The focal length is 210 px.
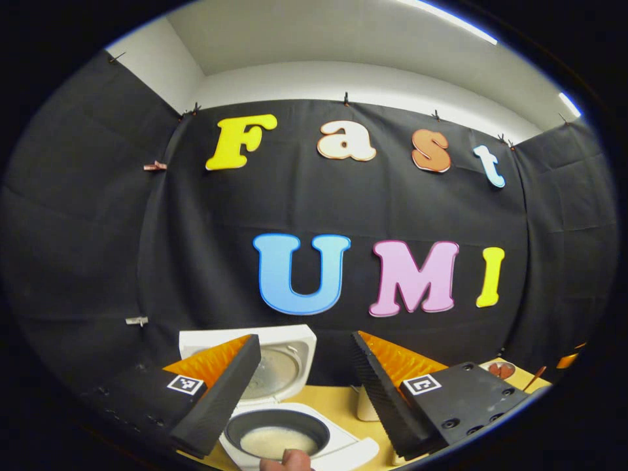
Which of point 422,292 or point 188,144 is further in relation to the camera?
point 188,144

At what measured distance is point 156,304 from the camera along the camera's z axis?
59.3 centimetres

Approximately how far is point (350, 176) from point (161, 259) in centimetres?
80.1

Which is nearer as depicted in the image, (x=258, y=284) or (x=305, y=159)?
(x=258, y=284)

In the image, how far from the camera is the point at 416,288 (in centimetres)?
65.1

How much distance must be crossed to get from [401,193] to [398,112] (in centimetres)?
51.6

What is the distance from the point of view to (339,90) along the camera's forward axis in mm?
822

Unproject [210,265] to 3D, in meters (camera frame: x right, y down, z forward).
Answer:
(-0.359, 0.120, 0.661)

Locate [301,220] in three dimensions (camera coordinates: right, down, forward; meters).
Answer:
(-0.040, -0.056, 0.698)

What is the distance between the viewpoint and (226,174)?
72.8 cm

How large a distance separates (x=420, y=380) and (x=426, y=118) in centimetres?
113.7

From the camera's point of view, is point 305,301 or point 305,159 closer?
point 305,301

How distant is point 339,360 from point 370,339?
2.084ft

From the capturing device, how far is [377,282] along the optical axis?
2.162 ft

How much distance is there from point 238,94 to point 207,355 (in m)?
1.242

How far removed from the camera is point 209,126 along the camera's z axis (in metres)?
0.784

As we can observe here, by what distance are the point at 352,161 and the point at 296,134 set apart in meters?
0.265

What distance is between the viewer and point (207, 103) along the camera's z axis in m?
0.819

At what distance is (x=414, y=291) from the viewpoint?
64.9 cm

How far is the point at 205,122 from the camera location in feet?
2.594

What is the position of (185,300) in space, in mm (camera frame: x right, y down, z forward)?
(-472, 273, 631)
